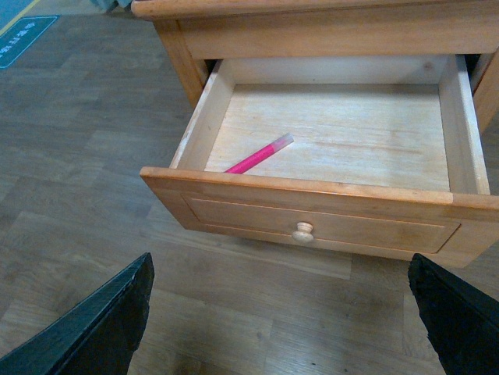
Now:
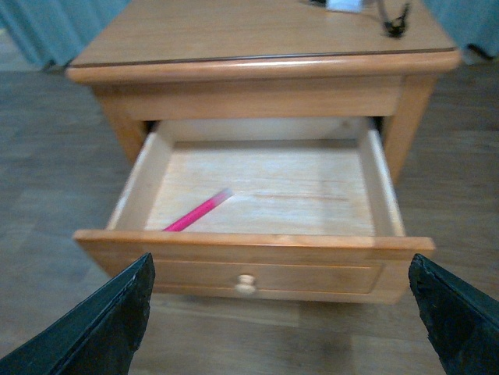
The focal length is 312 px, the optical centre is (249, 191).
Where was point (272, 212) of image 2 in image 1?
[334, 161]
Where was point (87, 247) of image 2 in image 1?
[152, 184]
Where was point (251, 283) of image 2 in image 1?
[309, 232]
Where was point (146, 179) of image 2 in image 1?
[206, 121]
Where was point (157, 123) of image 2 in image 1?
[218, 62]
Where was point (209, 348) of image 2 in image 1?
[259, 289]
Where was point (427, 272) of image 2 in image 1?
on the gripper
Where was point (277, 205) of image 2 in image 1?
[340, 154]
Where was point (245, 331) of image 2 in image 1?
[295, 278]
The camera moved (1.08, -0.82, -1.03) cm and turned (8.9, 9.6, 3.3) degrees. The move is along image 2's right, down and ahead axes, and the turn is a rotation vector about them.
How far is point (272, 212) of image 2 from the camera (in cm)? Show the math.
In image 1: (334, 161)
Lens distortion: small
With the camera's turn undone = (334, 161) rotated by (-8.9, -9.6, -3.3) degrees = (279, 207)
Shift in x = 279 - 272 = 7 px, too small to triangulate
Estimated depth ≈ 46.1 cm
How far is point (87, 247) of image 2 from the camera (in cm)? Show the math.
In image 1: (152, 184)
Lens distortion: small
With the camera's turn undone = (152, 184) rotated by (-8.9, -9.6, -3.3) degrees = (91, 242)
Shift in y = 242 - 247 = -5 px, too small to triangulate
Estimated depth ≈ 34.2 cm
